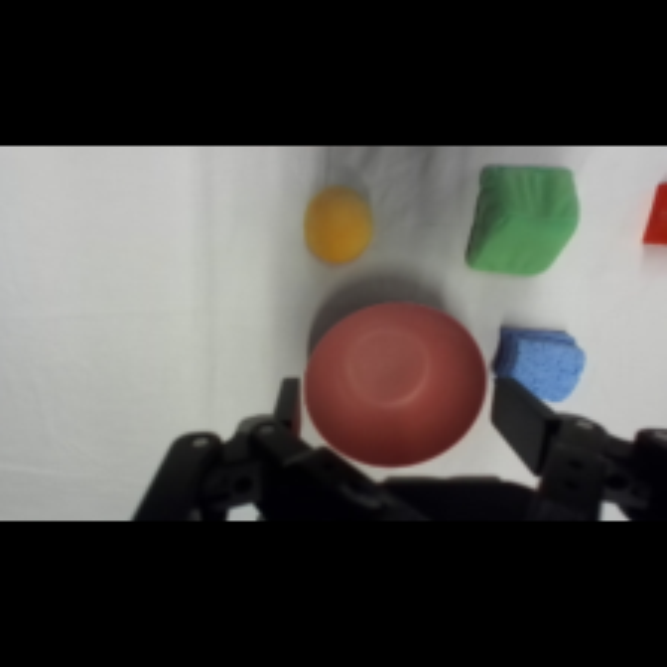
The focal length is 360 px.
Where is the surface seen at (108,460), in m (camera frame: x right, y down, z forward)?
(-0.283, 0.153, 0.451)

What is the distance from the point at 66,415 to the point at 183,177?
315 millimetres

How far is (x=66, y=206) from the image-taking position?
0.362m

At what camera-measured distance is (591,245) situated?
367mm

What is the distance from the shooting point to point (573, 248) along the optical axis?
368mm

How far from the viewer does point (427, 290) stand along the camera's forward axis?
0.382m

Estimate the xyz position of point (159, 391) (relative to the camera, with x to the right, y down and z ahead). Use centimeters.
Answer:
(-20.6, 6.3, 42.2)

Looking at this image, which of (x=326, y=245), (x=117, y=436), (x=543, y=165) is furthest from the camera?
(x=117, y=436)

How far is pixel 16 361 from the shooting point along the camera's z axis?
41.2cm

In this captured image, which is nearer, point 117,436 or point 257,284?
point 257,284

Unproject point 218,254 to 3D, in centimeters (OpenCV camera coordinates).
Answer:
(-12.0, -8.7, 37.4)

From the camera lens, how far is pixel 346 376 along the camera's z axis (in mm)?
405

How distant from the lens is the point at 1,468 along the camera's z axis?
1.496 feet

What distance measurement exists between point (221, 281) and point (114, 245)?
0.114 m

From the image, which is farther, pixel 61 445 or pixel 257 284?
pixel 61 445

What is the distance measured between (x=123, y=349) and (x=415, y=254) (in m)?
0.338

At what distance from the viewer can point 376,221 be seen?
14.29 inches

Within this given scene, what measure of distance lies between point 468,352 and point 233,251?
0.258 metres

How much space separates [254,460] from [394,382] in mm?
319

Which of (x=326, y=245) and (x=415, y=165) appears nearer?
(x=326, y=245)

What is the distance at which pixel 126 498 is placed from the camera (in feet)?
1.538

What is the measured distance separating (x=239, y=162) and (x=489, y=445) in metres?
0.421

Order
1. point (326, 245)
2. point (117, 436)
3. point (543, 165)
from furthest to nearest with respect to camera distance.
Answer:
point (117, 436), point (543, 165), point (326, 245)
